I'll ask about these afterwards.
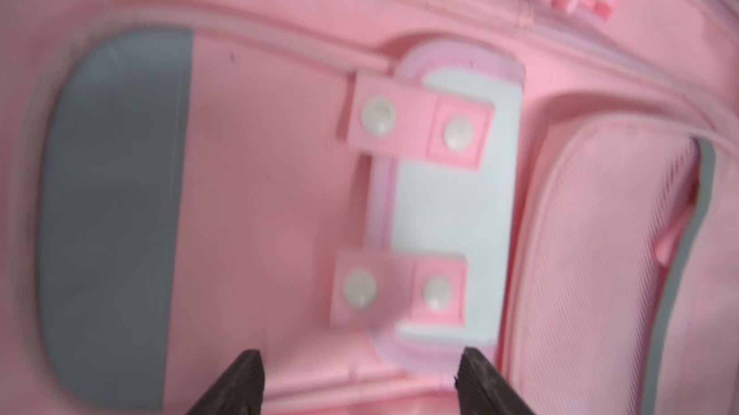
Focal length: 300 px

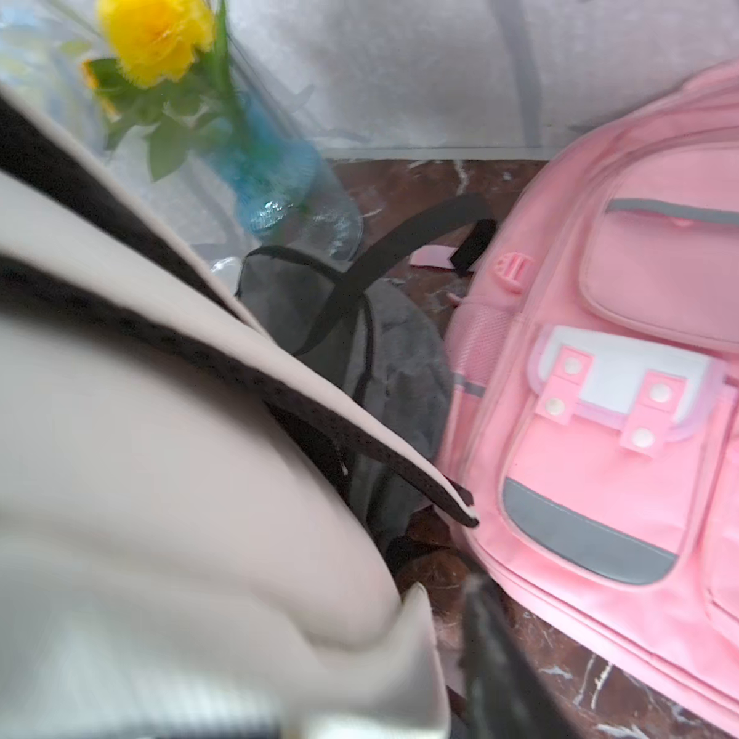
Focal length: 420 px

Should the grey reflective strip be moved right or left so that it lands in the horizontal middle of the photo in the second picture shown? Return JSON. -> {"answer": "left"}
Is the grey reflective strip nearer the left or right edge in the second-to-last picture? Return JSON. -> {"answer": "left"}
